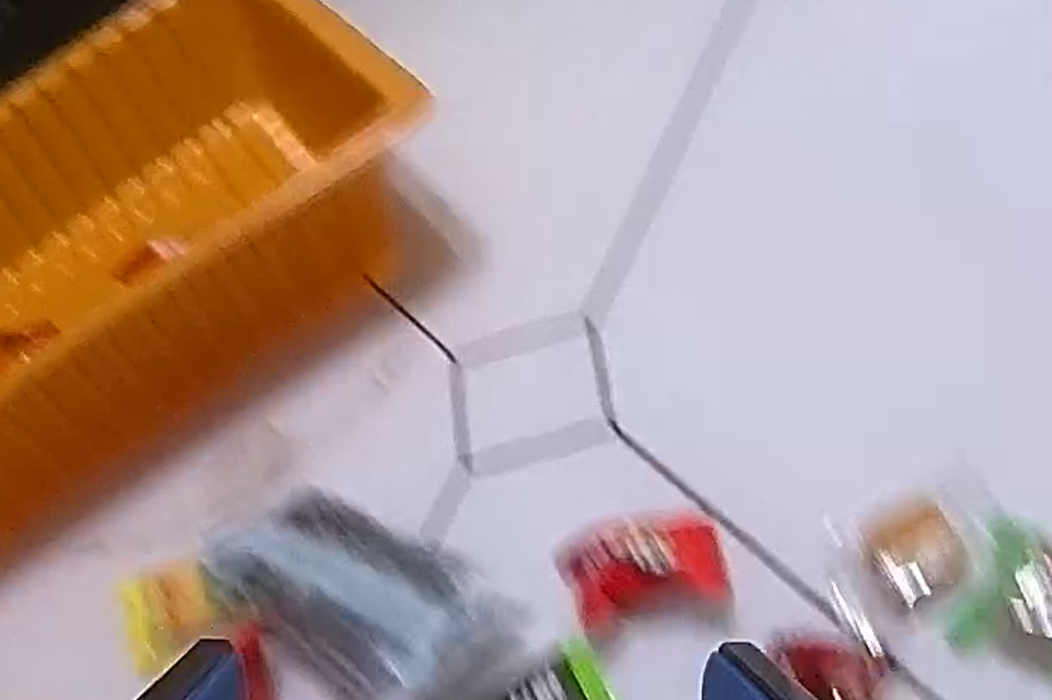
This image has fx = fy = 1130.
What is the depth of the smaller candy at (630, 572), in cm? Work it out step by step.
Actual size ≈ 4.0 cm
Edge pixels: (569, 586), (724, 551)
Apparent size = √((724 - 569)² + (586 - 551)²) = 159 px
Depth = focal length · actual size / apparent size = 1130 · 4.0 / 159 = 28.4 cm
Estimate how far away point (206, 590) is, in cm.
32.0
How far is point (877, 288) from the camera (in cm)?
32.4
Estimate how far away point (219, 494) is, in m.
0.36
